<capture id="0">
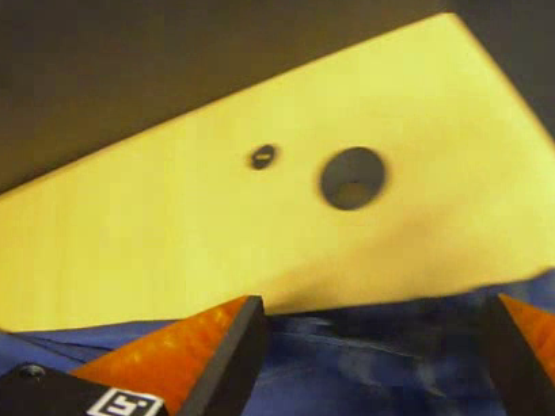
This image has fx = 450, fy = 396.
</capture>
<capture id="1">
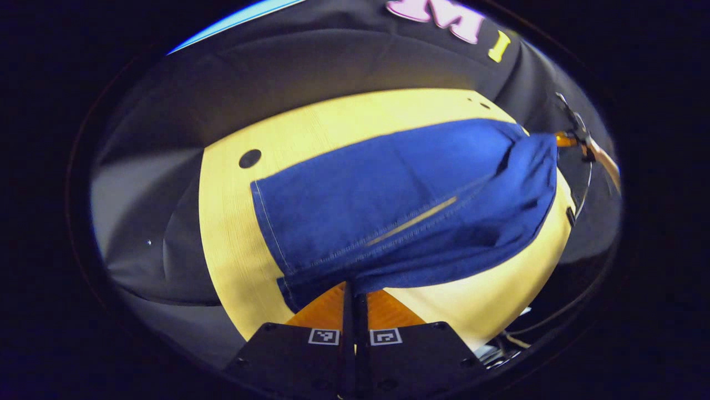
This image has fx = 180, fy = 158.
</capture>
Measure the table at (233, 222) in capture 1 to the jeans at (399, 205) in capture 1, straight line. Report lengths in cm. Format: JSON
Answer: {"value_cm": 27.1}
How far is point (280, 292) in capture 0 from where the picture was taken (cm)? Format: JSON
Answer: {"value_cm": 29.6}
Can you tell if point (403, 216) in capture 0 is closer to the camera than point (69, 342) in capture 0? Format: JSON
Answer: {"value": true}
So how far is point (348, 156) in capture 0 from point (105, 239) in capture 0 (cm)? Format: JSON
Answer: {"value_cm": 23.1}
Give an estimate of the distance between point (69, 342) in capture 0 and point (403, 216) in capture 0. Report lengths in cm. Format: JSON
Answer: {"value_cm": 31.4}
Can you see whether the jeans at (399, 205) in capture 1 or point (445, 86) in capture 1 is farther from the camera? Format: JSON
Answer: {"value": "point (445, 86) in capture 1"}
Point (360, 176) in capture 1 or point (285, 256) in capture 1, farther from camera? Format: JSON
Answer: {"value": "point (360, 176) in capture 1"}
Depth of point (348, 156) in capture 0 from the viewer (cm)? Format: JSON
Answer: {"value_cm": 32.1}
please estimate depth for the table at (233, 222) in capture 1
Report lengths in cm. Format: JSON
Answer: {"value_cm": 24.8}
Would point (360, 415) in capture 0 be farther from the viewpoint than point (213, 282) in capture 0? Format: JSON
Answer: {"value": false}
